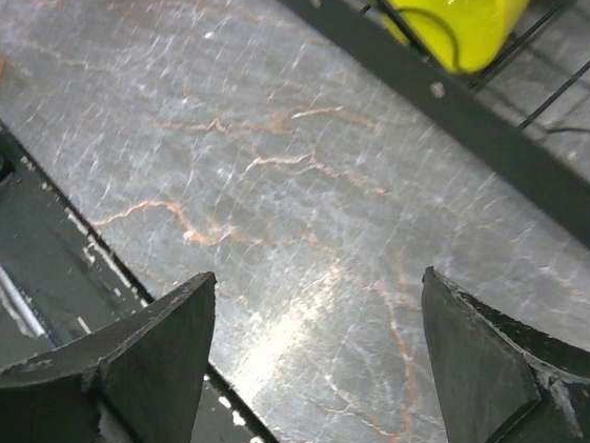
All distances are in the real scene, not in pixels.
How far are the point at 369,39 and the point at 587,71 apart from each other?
0.133 metres

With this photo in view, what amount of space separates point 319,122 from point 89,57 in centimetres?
21.5

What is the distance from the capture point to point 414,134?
0.277 m

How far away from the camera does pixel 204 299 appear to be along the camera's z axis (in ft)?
0.438

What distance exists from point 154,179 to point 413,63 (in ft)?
0.632

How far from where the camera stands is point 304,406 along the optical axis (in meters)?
0.241

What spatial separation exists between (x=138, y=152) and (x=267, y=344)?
172 mm

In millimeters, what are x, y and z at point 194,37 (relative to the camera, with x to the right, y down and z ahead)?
(-77, -142, 359)

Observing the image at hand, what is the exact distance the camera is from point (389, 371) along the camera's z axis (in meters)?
0.235

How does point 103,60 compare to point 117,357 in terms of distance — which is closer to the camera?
point 117,357

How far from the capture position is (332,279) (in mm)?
261

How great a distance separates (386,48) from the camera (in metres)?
0.234

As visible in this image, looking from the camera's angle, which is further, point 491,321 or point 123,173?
point 123,173

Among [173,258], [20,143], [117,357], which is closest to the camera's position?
[117,357]

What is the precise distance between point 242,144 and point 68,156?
0.142 meters

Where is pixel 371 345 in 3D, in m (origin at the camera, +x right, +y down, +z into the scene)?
(0.042, 0.067, 0.242)

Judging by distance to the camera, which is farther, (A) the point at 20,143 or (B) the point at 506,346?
(A) the point at 20,143

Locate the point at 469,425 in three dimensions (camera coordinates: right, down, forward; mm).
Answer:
(39, 45, 98)

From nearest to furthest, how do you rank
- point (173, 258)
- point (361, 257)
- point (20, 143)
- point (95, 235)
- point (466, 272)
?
point (466, 272)
point (361, 257)
point (173, 258)
point (95, 235)
point (20, 143)

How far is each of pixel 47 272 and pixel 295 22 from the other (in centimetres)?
24.7

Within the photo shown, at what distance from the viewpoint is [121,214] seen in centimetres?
32.1

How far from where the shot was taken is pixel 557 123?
252 mm

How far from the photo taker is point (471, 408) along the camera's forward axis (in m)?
0.096
